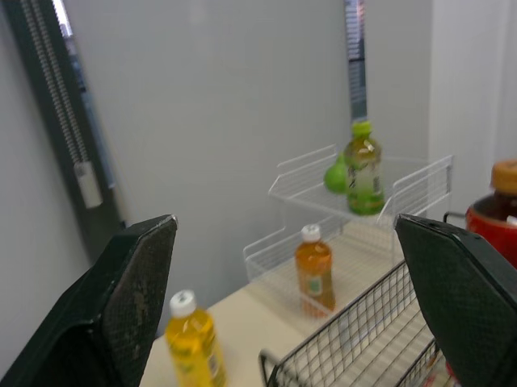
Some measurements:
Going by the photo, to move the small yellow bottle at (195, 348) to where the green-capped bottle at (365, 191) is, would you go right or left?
Right.
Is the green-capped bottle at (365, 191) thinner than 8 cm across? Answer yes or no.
Yes.
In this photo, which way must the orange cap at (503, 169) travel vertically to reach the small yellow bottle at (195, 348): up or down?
Down.
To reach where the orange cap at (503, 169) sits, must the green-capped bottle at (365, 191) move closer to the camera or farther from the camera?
Closer.
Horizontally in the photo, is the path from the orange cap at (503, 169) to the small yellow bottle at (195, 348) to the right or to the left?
Left.
